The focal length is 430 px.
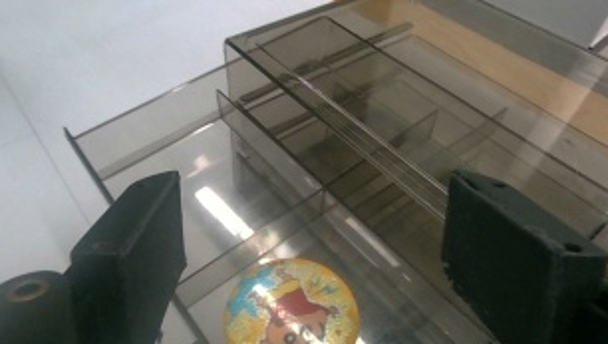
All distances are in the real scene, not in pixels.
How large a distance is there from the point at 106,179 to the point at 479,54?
185 mm

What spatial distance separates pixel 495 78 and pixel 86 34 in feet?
1.090

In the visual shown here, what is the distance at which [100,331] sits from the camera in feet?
0.221

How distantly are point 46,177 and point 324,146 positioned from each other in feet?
0.644

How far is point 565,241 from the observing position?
7.2 centimetres

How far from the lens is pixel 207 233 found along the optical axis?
0.796ft

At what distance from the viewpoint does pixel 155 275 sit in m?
0.080

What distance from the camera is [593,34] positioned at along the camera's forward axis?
1.504 metres

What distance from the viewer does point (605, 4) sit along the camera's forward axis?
144.3 centimetres

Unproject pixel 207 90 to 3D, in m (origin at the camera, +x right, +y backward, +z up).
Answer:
(-0.042, -0.187, 0.036)

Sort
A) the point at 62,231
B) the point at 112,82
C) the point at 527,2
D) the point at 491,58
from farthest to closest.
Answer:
the point at 527,2, the point at 112,82, the point at 62,231, the point at 491,58

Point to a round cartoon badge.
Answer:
(289, 319)

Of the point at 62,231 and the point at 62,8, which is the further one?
the point at 62,8

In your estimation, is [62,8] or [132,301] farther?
[62,8]

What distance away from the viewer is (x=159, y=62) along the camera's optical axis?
0.349m

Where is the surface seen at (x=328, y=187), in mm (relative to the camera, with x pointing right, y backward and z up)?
(9, -167, -6)

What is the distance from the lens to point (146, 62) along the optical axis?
0.348 meters

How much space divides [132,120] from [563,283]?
151 millimetres
